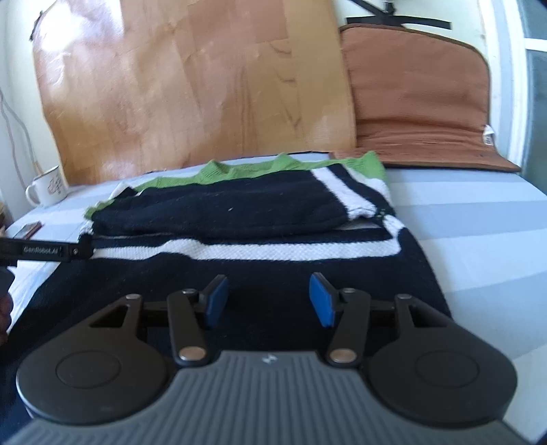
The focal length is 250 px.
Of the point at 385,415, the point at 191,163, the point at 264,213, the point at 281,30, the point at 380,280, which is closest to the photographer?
the point at 385,415

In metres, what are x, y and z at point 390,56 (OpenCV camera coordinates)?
(0.196, -0.286, 0.320)

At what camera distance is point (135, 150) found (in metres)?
0.455

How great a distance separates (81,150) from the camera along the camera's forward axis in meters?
0.466

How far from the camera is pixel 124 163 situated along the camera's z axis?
18.48 inches

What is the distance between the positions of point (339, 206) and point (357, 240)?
0.033 metres

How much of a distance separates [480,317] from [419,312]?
0.069m

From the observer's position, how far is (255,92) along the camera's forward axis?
38.6 cm

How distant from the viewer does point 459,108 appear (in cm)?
33.1

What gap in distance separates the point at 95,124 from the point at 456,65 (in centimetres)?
75.3

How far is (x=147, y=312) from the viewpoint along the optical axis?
8.2cm

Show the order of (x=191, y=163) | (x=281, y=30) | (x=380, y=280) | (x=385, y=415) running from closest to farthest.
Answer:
(x=385, y=415) < (x=380, y=280) < (x=281, y=30) < (x=191, y=163)

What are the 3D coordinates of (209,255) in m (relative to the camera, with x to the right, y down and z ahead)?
(-0.042, 0.018, 0.160)

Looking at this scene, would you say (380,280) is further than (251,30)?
No

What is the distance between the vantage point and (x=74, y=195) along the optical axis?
0.493m

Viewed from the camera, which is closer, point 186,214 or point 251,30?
point 186,214

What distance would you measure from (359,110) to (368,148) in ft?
0.216

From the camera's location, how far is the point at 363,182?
21.1cm

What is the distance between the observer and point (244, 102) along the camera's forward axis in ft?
1.297

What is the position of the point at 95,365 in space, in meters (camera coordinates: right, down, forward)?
(-0.044, 0.034, 0.045)

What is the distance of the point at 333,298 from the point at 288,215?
0.329 ft

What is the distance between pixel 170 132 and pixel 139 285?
15.09 inches

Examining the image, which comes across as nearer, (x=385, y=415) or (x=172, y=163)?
(x=385, y=415)
